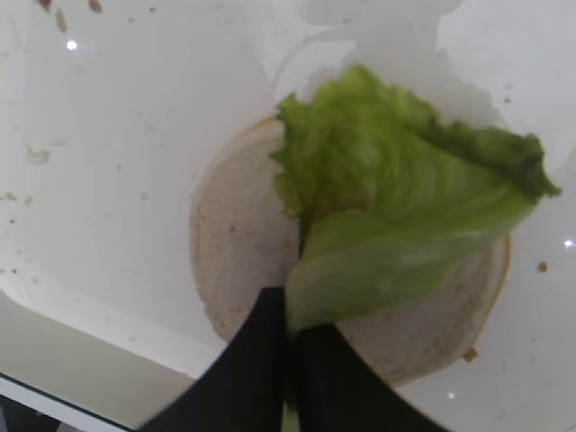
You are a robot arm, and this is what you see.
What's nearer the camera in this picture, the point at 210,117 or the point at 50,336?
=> The point at 210,117
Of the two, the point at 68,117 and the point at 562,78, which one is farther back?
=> The point at 68,117
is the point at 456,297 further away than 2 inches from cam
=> Yes
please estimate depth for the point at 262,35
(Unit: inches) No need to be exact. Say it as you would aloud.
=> Five inches
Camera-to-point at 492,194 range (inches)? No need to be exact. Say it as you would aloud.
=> Five inches
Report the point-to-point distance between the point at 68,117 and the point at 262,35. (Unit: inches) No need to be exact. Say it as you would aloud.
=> Three inches
